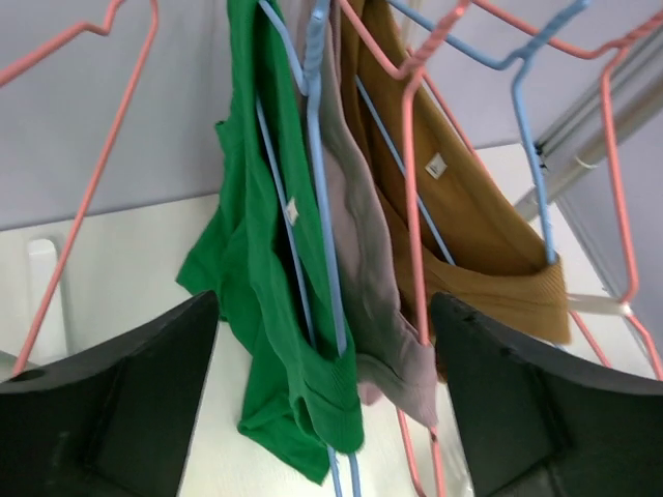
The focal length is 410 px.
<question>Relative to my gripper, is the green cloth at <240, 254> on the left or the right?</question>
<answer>Confirmed: left.</answer>
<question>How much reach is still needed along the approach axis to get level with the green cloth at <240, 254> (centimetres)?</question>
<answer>That'd be 24.5 centimetres.</answer>
